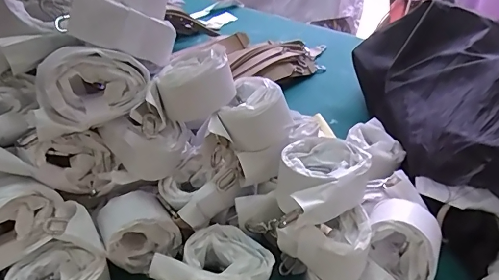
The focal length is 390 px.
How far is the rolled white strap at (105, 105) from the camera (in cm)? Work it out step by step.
Edges: (35, 81), (149, 81)
Actual size ≈ 11.1 cm
Apparent size = 149 − 35 = 114 px
Depth = focal length × actual size / apparent size = 390 × 11.1 / 114 = 38.0 cm
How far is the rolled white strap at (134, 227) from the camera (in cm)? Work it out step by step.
Edges: (104, 205), (147, 273)
Actual size ≈ 8.6 cm
Apparent size = √((147 − 104)² + (273 − 205)²) = 80 px
Depth = focal length × actual size / apparent size = 390 × 8.6 / 80 = 41.9 cm
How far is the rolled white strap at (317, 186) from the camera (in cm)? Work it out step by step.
Edges: (277, 179), (368, 179)
Actual size ≈ 9.2 cm
Apparent size = 368 − 277 = 91 px
Depth = focal length × actual size / apparent size = 390 × 9.2 / 91 = 39.4 cm
